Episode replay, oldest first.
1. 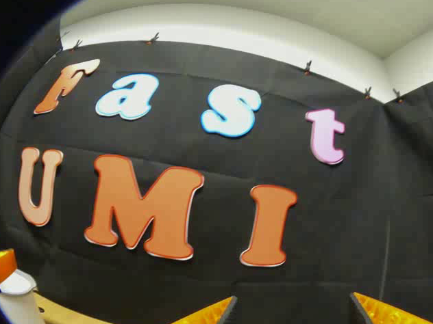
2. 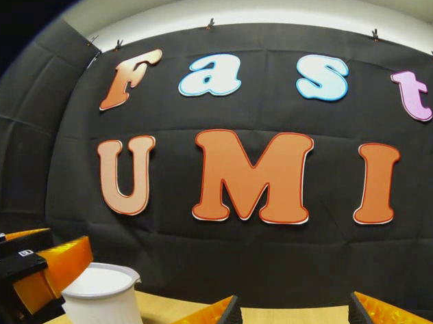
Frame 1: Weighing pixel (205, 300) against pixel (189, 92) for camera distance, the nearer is pixel (205, 300).
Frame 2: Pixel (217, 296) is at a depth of 652 mm.
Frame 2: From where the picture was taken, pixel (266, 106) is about 706 mm away.
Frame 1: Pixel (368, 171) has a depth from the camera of 785 mm.
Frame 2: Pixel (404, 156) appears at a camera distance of 573 mm.
